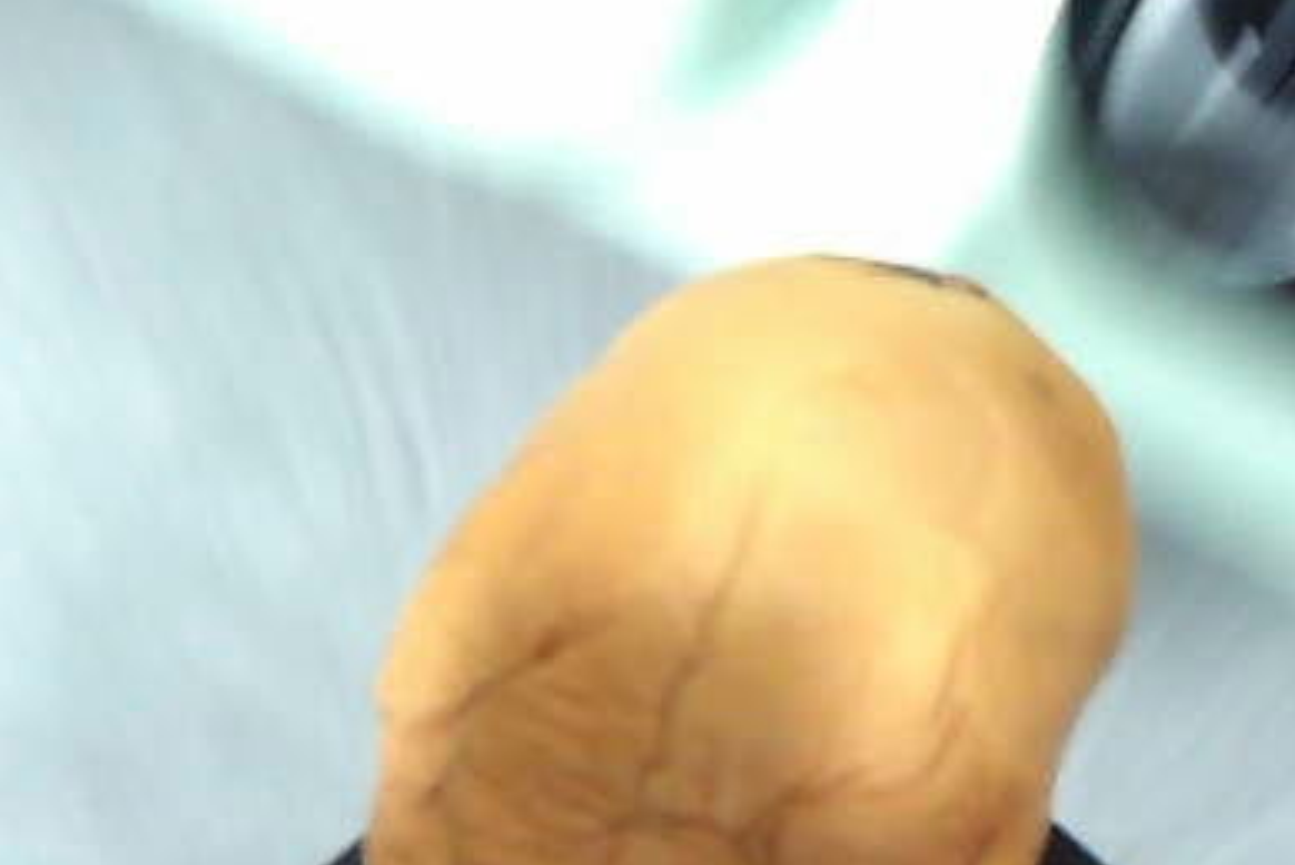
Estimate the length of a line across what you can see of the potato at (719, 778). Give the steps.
Actual size ≈ 4.2 cm
Opposite edges: (378, 778), (1053, 778)
Size in pixels = 1053 - 378 = 675 px
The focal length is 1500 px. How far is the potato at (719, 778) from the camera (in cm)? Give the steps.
Distance = focal length × actual size / size in pixels = 1500 × 4.2 / 675 = 9.3 cm
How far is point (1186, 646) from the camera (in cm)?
22.6
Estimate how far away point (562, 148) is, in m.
0.241
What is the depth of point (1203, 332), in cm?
16.6
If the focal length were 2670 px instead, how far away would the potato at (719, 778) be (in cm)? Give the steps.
Distance = focal length × actual size / size in pixels = 2670 × 4.2 / 675 = 16.6 cm
